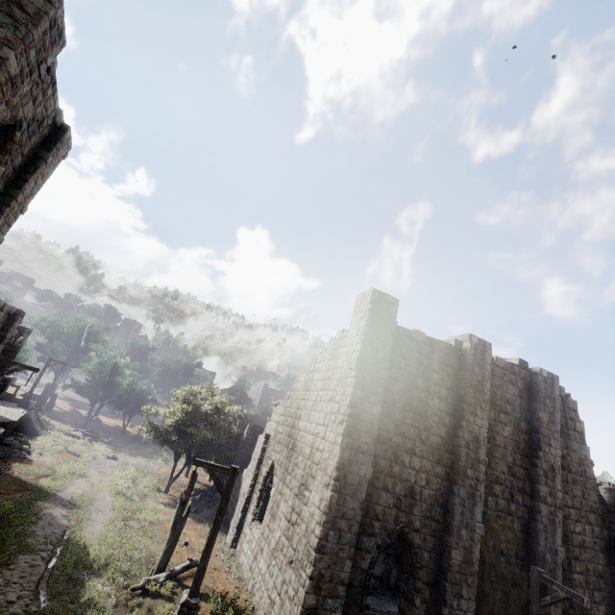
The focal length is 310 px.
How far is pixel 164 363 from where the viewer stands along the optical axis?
6391 cm

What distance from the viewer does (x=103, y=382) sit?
125ft

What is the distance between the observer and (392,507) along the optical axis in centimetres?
1070

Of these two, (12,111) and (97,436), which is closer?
(12,111)

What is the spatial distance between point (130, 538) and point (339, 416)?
1208 centimetres

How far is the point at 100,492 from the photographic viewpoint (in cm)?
1878

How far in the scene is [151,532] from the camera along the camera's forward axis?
615 inches

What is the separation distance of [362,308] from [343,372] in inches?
104

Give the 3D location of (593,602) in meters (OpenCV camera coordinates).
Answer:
(11.80, 12.16, 12.70)

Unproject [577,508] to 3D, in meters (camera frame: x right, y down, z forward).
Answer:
(11.93, 8.91, 13.61)

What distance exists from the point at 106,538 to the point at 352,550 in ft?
37.5

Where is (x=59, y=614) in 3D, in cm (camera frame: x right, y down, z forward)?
(-702, 868, 870)

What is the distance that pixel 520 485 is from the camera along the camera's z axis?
12.8 metres

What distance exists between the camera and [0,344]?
16.2 metres

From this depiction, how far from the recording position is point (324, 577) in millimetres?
9055

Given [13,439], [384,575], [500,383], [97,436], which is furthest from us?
[97,436]

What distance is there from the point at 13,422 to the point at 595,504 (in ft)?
118

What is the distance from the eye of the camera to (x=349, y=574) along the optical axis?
932cm

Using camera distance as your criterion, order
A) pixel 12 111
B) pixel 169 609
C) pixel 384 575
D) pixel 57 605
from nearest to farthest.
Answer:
pixel 12 111 < pixel 57 605 < pixel 169 609 < pixel 384 575

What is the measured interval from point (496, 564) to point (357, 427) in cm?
767

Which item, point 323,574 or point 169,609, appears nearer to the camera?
point 323,574

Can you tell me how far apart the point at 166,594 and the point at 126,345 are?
57.2 m

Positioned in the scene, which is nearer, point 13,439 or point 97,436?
point 13,439
